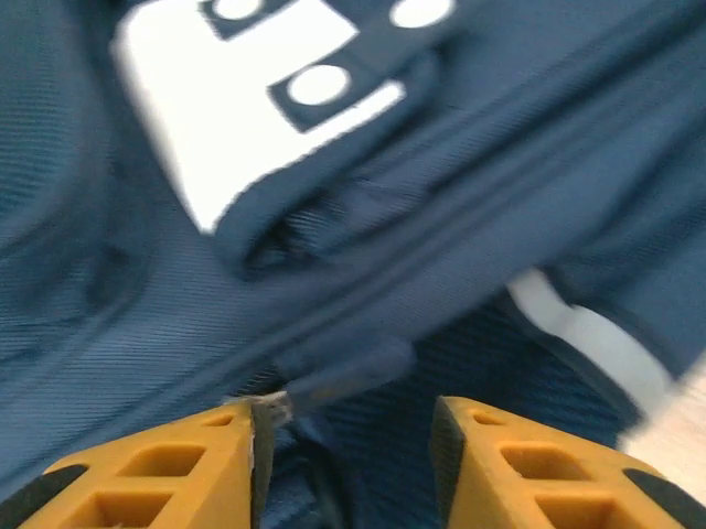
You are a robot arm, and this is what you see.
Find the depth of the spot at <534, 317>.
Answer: ~4.7 inches.
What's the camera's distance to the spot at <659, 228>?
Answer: ~4.7 inches.
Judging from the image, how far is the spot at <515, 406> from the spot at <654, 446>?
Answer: ~4.3 inches.
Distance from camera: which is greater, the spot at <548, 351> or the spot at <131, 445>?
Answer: The spot at <548, 351>.
